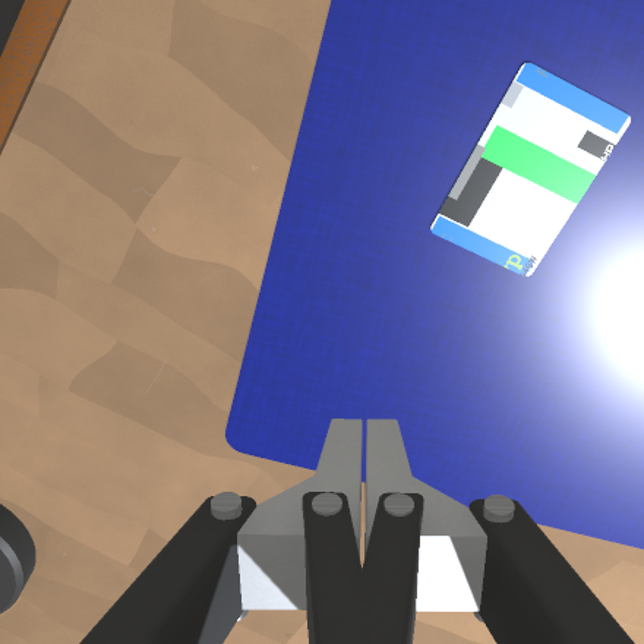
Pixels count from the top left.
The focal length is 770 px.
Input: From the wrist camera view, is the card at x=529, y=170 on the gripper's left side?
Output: no
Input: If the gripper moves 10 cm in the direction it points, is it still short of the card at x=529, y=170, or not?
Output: yes
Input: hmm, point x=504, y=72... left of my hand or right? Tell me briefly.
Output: From the hand's current position, point x=504, y=72 is to the right.
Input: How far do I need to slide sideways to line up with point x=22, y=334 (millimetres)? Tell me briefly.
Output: The lateral move that lines the hand up with point x=22, y=334 is 175 mm left.
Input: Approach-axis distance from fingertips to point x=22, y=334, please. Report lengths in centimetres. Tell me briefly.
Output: Along the gripper's pointing direction, point x=22, y=334 lies ahead of the fingertips by 22.5 cm.
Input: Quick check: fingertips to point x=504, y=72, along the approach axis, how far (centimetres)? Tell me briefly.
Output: The remaining forward travel before the fingers are even with point x=504, y=72 is 21.3 cm.
